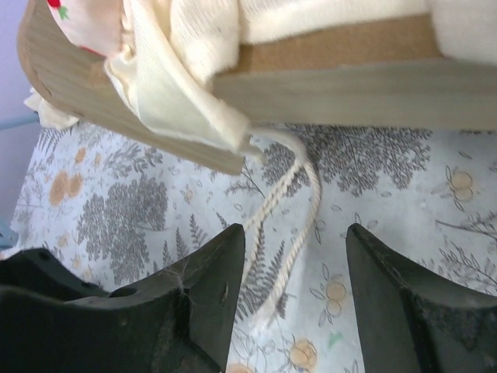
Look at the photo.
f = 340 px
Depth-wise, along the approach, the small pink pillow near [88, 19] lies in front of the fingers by four centimetres.
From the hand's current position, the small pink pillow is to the left.
